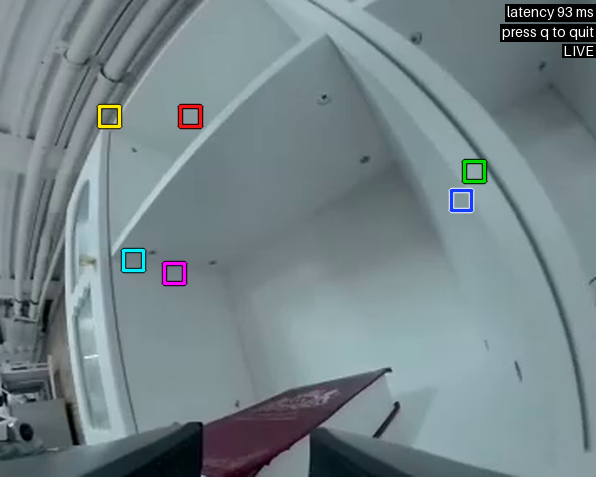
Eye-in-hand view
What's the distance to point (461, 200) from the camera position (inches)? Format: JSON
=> {"result_in": 5.4}
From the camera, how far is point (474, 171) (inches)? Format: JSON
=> {"result_in": 4.6}
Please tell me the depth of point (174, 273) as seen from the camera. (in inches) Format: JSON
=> {"result_in": 16.1}
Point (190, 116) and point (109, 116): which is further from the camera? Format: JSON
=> {"result": "point (109, 116)"}
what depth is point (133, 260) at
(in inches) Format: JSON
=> {"result_in": 13.8}
